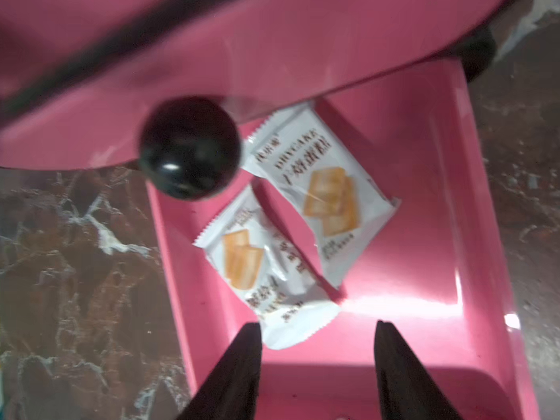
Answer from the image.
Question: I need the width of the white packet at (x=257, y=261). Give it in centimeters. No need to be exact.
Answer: 4

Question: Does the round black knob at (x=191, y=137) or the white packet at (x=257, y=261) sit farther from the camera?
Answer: white packet

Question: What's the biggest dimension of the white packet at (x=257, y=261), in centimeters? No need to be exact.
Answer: 9

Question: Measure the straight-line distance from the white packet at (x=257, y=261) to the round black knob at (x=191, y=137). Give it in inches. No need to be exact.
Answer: 4

